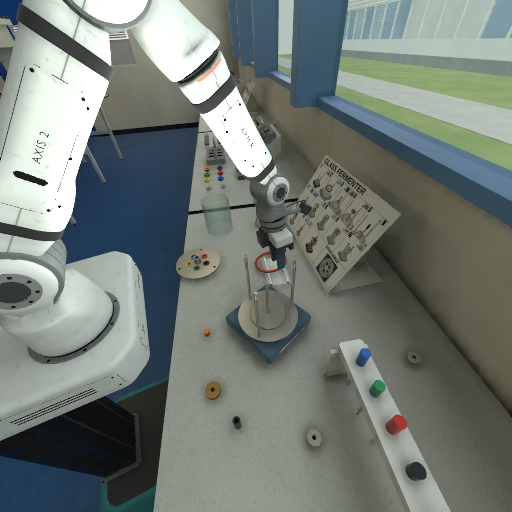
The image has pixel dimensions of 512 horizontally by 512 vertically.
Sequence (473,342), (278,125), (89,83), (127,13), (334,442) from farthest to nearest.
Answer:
(278,125), (473,342), (334,442), (89,83), (127,13)

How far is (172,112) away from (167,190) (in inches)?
118.12

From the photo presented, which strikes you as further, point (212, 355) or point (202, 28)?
point (212, 355)

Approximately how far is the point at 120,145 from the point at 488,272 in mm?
5591

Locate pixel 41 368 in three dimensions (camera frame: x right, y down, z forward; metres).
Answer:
(-0.376, 0.197, 0.415)

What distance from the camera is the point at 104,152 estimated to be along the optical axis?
434.2 centimetres

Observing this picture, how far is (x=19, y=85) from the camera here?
9.82 inches

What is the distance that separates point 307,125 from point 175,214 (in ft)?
5.706

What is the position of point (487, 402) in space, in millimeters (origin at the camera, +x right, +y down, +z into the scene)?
(496, 314, 508)

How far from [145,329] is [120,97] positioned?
19.362ft

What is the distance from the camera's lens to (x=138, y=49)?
169.80 inches

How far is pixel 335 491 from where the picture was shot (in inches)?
16.62

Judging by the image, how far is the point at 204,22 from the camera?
4206mm

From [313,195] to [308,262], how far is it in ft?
0.854

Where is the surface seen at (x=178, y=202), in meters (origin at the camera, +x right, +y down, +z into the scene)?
(-0.927, -0.640, 2.835)

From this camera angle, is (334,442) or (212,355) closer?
(334,442)

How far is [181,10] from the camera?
0.916 feet

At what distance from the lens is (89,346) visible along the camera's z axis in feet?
1.442

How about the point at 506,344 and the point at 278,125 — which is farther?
the point at 278,125

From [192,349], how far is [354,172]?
89.6 centimetres

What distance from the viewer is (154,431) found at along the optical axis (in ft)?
3.098

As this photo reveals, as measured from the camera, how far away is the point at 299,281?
785 millimetres

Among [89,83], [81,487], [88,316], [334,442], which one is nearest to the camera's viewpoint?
[89,83]
